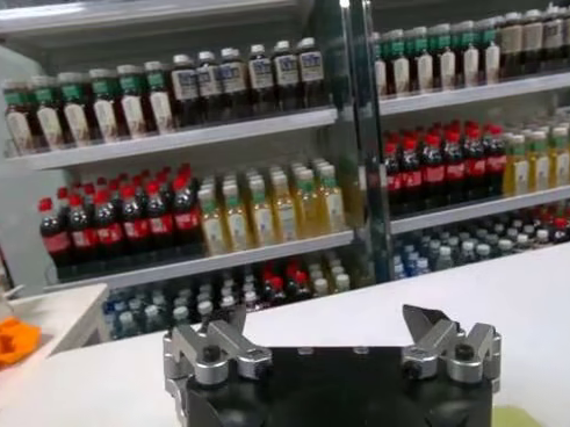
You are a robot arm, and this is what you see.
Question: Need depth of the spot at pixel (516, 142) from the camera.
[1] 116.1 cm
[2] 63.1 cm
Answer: 1

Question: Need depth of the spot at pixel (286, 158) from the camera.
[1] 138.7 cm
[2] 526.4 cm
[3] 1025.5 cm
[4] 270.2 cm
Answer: 1

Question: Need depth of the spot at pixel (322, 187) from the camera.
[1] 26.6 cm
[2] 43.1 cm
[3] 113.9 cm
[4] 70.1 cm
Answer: 3

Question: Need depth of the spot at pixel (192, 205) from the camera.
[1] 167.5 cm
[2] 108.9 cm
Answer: 2

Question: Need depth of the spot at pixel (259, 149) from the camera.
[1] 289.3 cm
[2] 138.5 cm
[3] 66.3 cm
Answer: 2

